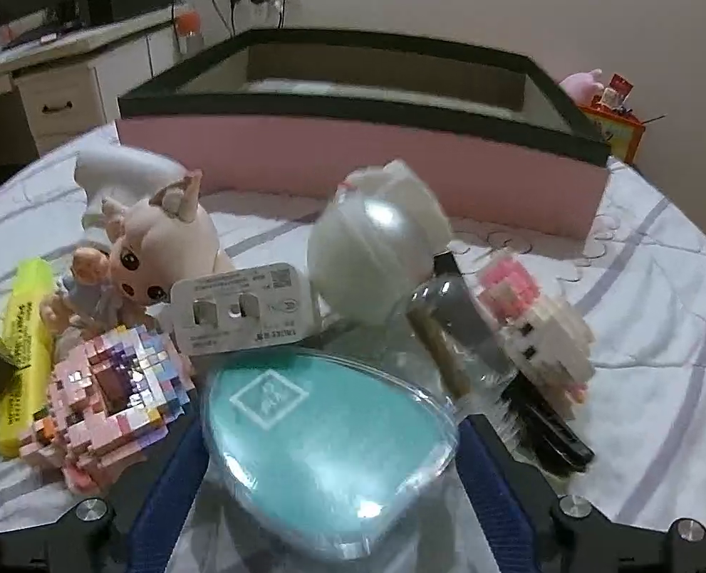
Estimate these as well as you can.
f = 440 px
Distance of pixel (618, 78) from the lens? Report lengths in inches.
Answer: 42.9 inches
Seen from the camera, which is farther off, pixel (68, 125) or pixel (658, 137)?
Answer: Pixel (658, 137)
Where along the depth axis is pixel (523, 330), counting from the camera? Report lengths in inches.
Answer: 5.2 inches
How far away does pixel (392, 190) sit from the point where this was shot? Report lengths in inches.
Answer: 5.9 inches
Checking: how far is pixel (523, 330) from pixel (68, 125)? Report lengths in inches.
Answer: 48.1 inches
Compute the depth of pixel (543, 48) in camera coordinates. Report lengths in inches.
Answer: 43.9 inches
